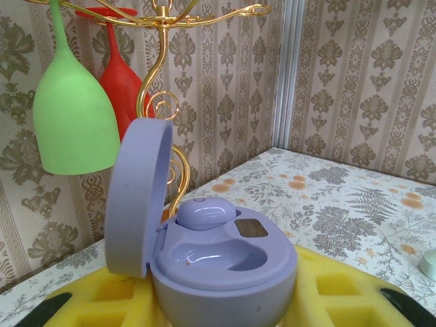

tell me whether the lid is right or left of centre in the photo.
left
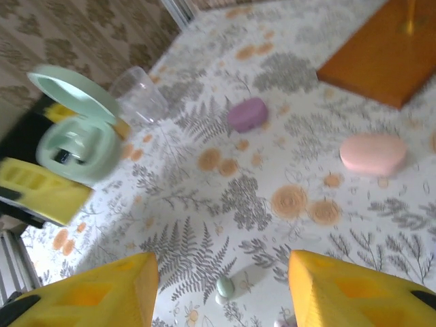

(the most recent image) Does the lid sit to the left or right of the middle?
left
